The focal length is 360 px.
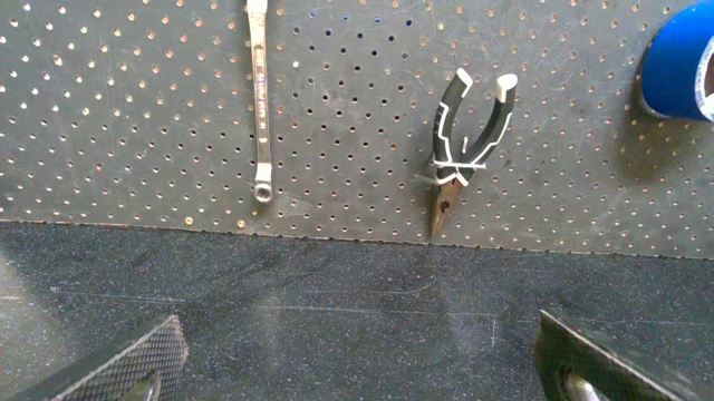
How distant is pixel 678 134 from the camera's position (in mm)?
335

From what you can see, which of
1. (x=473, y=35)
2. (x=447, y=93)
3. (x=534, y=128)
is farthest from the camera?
(x=534, y=128)

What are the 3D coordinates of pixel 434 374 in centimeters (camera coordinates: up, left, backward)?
(-12.2, -6.0, -25.3)

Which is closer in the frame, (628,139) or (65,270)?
(65,270)

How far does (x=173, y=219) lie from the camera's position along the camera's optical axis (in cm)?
36.1

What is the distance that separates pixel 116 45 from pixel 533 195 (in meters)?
0.398

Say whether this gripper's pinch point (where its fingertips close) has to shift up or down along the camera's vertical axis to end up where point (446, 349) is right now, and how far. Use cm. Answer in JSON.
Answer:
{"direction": "down", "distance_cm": 7.5}

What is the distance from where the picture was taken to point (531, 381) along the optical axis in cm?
25.4

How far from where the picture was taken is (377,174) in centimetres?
34.6

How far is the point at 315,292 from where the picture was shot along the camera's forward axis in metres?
0.309

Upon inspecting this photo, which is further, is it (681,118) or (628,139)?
(628,139)

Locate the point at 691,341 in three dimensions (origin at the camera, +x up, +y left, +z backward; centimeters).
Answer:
(-11.6, -28.3, -29.8)

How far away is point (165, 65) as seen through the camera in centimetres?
29.8

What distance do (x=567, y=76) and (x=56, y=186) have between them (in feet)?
1.572

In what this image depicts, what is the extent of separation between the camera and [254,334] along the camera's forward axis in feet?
0.881

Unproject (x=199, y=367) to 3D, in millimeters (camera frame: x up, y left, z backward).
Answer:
(-112, 101, -242)

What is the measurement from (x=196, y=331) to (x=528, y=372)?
24.4 cm

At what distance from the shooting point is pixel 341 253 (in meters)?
0.357

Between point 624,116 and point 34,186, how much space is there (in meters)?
0.556

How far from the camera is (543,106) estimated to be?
1.053ft

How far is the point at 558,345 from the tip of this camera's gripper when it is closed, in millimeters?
50

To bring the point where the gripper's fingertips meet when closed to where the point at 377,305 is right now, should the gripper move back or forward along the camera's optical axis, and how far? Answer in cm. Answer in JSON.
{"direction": "forward", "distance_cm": 20.6}

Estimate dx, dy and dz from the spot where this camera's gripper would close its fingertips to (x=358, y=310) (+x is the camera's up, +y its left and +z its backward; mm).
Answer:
(-54, -7, -201)

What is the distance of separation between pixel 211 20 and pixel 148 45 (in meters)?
0.056

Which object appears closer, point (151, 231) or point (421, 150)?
point (421, 150)

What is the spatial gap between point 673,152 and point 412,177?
0.251 metres

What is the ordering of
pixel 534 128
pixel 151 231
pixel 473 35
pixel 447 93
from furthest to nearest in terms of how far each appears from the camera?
pixel 151 231
pixel 534 128
pixel 473 35
pixel 447 93
